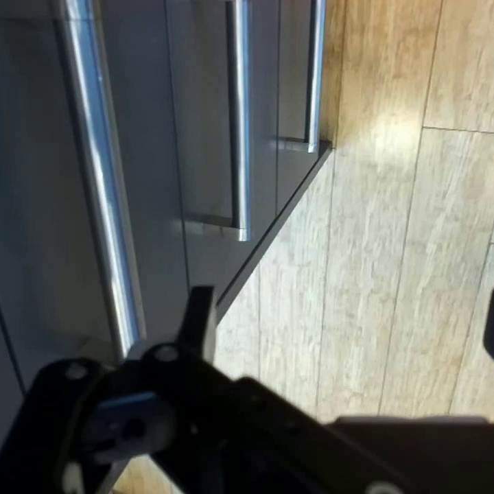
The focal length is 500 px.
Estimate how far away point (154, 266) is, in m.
0.310
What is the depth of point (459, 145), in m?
0.796
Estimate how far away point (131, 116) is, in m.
0.262
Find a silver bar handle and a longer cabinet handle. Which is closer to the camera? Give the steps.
Silver bar handle: pixel (81, 33), depth ~ 16.7 cm
Longer cabinet handle: pixel (231, 228), depth ~ 37.4 cm
Compare the depths: 16.7 < 37.4
Closer: silver bar handle
